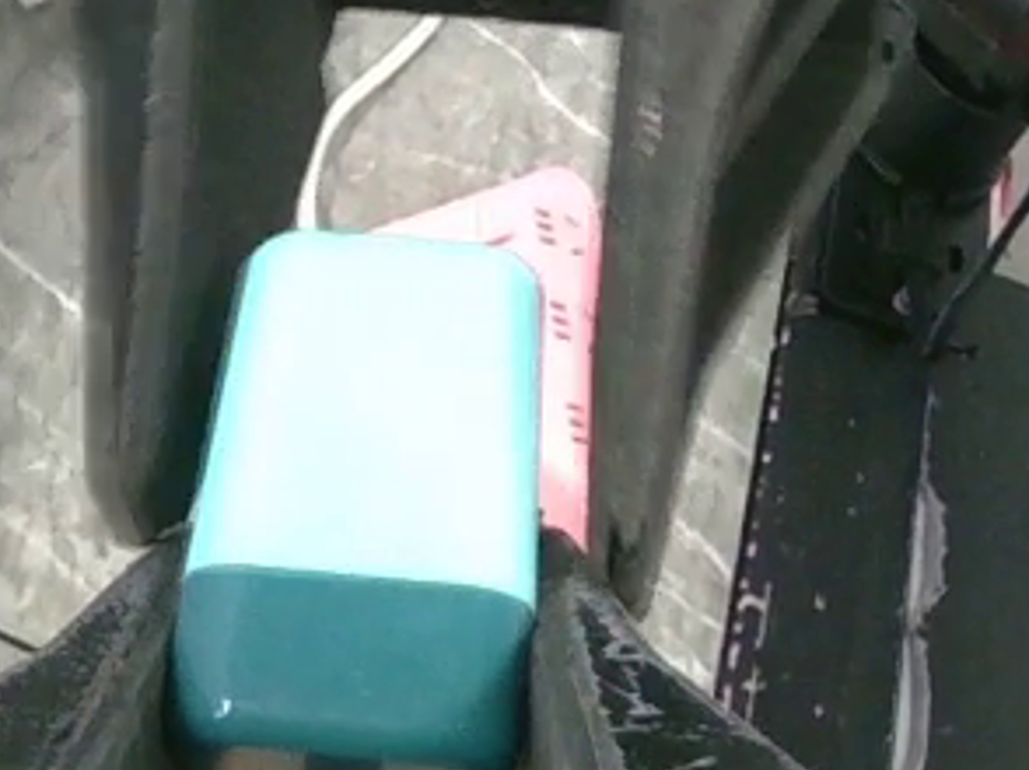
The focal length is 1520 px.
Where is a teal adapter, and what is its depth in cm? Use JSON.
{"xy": [355, 614], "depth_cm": 11.0}
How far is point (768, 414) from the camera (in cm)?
58.2
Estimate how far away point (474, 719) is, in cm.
9.4
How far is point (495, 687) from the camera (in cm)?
10.9
